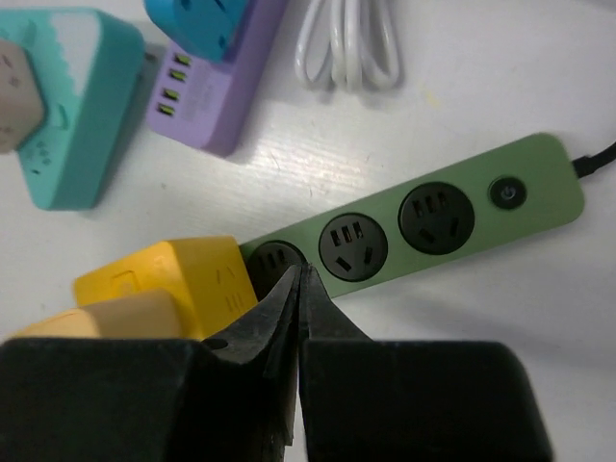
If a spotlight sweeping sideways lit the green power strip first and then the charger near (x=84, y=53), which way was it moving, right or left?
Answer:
left
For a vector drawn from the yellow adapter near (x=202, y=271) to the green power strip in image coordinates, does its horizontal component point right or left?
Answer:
right
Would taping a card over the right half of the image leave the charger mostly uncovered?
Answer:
yes
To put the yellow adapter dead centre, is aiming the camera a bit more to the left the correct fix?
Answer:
yes
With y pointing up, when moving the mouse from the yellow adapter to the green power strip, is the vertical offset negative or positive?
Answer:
positive
